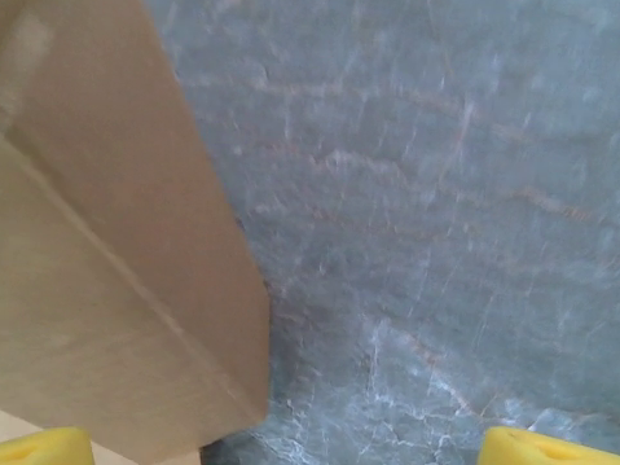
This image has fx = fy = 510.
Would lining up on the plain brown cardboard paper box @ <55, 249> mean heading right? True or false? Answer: False.
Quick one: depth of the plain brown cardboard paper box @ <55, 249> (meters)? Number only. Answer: 0.089
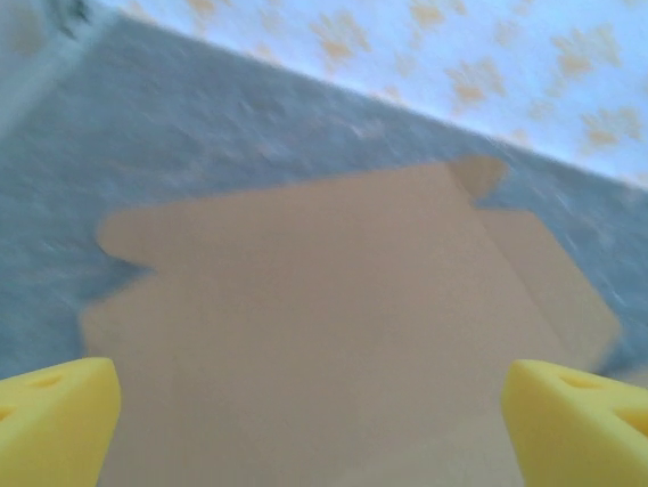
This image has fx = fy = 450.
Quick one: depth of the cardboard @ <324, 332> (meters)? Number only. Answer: 0.301
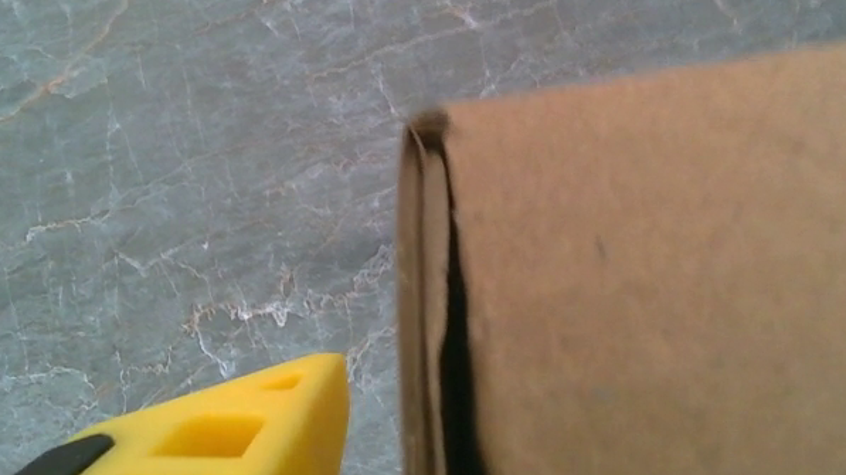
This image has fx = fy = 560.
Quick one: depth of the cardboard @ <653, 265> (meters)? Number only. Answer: 0.181
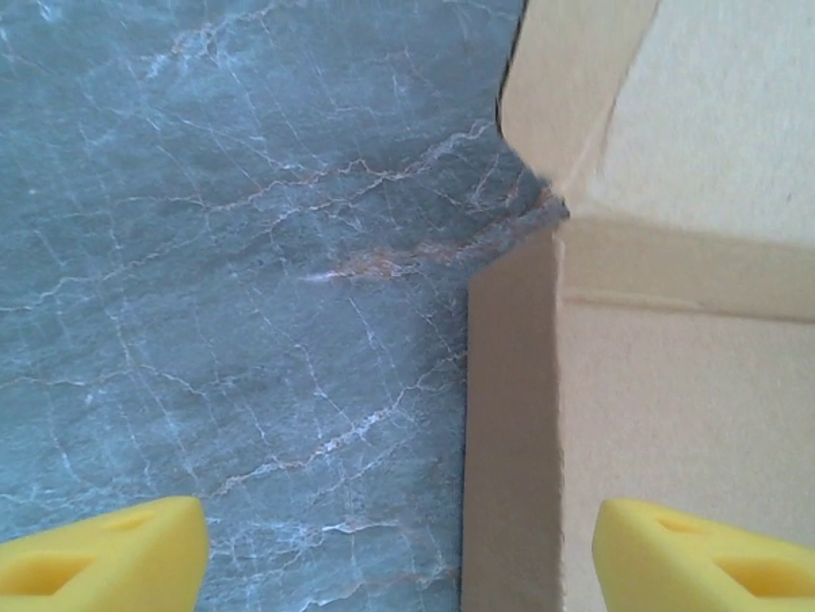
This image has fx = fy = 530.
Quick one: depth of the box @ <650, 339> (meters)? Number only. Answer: 0.205
